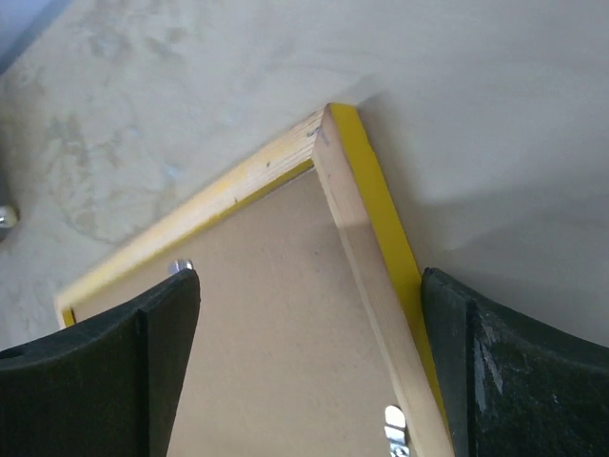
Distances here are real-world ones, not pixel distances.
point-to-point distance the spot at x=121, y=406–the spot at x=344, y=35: 14.4 centimeters.
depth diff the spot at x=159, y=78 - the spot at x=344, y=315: 6.9 centimeters.
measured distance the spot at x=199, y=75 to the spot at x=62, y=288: 29.4 centimeters.
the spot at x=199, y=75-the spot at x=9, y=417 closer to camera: The spot at x=9, y=417.
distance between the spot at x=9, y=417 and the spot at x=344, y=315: 13.3 centimeters.
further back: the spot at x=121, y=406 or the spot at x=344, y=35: The spot at x=344, y=35.
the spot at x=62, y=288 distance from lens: 40.5 centimeters.
